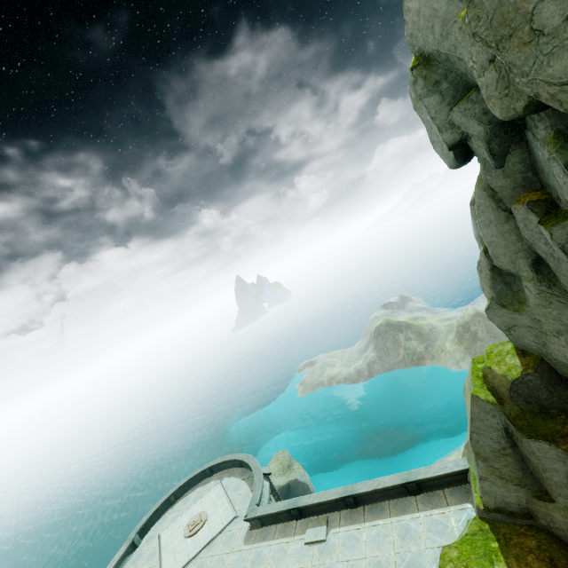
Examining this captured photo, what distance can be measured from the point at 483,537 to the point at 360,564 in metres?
5.80

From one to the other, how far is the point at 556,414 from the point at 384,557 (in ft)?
33.1

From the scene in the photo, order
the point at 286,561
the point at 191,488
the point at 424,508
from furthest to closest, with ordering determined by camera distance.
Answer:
the point at 191,488
the point at 286,561
the point at 424,508

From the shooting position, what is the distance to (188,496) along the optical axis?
84.9ft

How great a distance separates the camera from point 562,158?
5754 millimetres

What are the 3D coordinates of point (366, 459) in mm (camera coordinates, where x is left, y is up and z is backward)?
(-10948, -23125, -37469)

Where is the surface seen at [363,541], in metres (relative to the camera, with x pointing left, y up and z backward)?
(-4.06, -13.17, -14.51)

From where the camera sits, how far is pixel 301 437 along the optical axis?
45906 mm

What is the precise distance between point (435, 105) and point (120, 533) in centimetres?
8214

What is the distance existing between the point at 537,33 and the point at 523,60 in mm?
388

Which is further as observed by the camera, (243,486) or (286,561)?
(243,486)

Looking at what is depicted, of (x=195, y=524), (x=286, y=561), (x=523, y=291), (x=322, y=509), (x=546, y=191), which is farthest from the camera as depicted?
(x=195, y=524)

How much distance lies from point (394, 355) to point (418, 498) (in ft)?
120

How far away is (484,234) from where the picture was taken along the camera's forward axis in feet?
30.4

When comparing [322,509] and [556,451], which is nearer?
[556,451]

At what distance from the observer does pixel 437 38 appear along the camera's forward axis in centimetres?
771

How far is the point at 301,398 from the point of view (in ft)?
186

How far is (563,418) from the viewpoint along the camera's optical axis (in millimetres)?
10367

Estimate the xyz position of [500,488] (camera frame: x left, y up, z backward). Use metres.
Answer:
(-8.92, -8.41, -11.68)

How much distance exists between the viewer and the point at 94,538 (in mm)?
64812

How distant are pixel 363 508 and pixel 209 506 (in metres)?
13.5

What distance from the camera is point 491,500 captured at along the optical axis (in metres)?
12.0

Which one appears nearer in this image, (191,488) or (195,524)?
(195,524)
